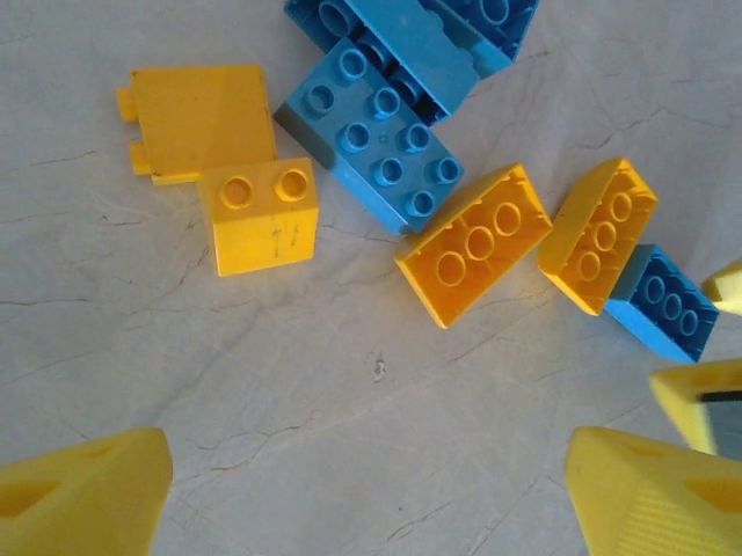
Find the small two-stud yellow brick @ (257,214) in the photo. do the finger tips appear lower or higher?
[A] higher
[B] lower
[B] lower

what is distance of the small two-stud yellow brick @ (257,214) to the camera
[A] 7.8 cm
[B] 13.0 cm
[B] 13.0 cm

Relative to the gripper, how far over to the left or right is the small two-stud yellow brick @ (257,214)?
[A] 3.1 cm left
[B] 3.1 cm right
[A] 3.1 cm left

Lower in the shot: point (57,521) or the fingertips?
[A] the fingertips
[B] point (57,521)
[B] point (57,521)

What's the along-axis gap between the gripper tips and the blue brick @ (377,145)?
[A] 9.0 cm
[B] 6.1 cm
[A] 9.0 cm

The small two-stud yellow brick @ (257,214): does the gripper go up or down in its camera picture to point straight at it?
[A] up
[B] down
[A] up

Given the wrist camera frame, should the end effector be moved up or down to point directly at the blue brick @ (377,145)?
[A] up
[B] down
[A] up

